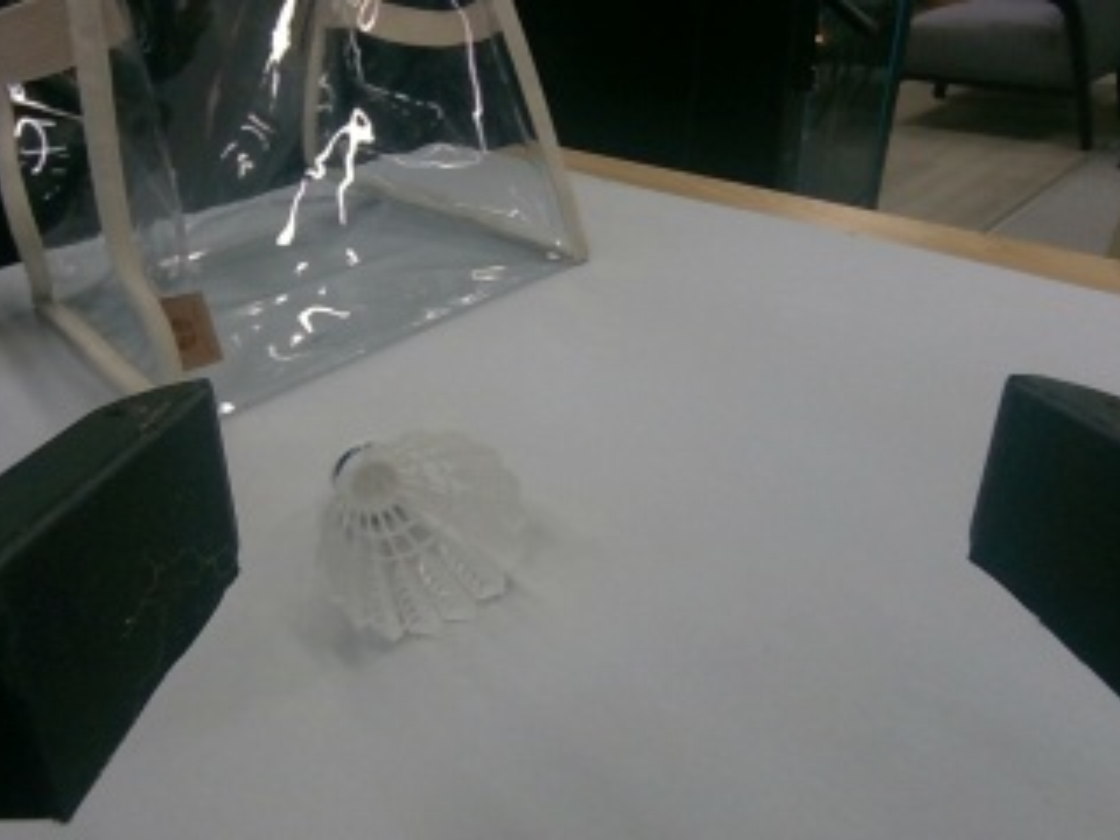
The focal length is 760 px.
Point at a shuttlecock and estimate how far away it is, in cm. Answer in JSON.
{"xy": [421, 533], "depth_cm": 26.7}
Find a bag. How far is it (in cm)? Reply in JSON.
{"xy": [281, 194], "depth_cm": 51.7}
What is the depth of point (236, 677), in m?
0.22
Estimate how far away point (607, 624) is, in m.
0.23
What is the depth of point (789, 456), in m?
0.29
